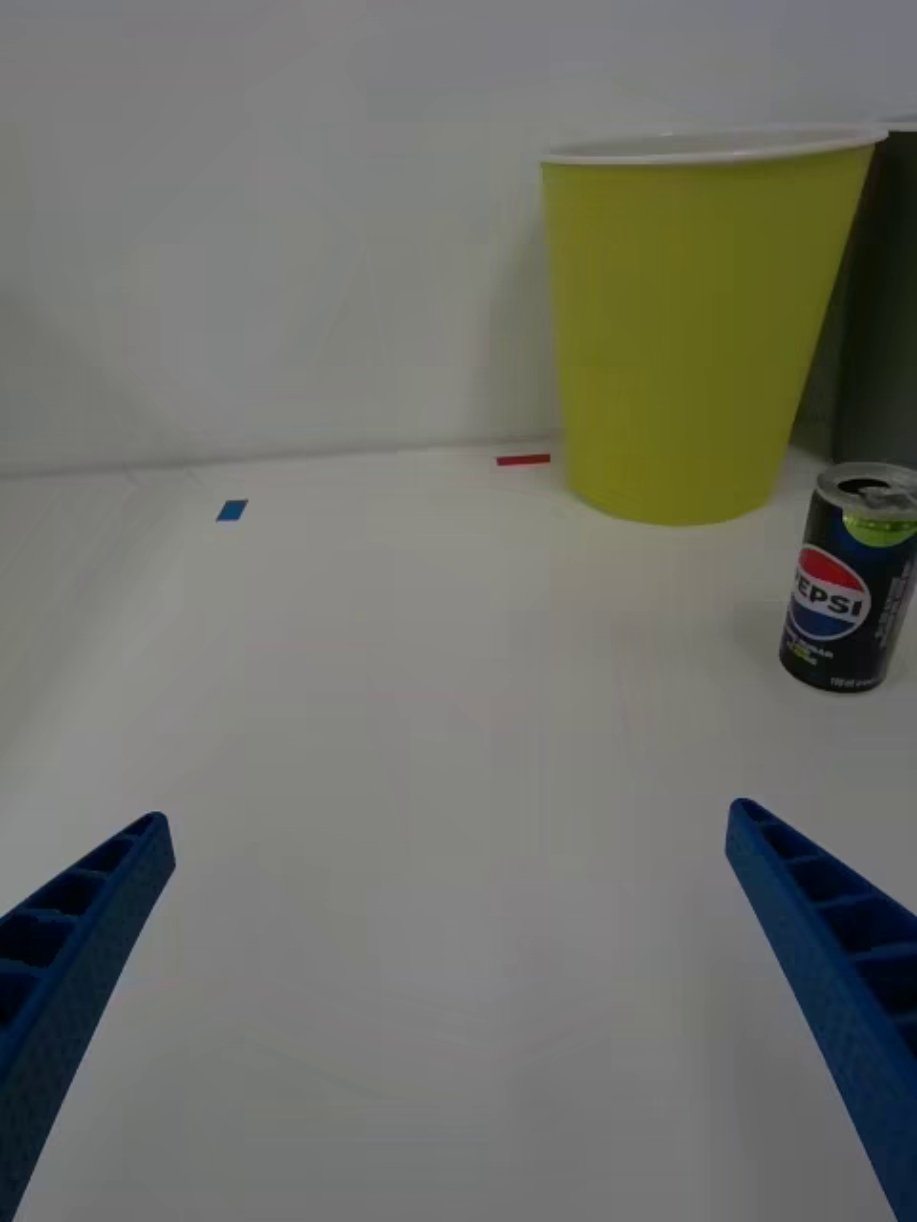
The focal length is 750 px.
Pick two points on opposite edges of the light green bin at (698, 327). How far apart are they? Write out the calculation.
Real size ≈ 27.8 cm
Edge pixels: (712, 135), (734, 518)
Size in pixels = sqrt((734 - 712)^2 + (518 - 135)^2) = 384 px
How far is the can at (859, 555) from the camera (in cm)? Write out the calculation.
Real size ≈ 11.4 cm
Edge pixels: (831, 692), (879, 462)
Size in pixels = sqrt((879 - 831)^2 + (692 - 462)^2) = 235 px
Depth = focal length * real size / size in pixels = 750 * 11.4 / 235 = 36.4 cm
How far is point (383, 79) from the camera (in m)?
0.526
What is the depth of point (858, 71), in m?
0.525
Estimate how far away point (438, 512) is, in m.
0.586
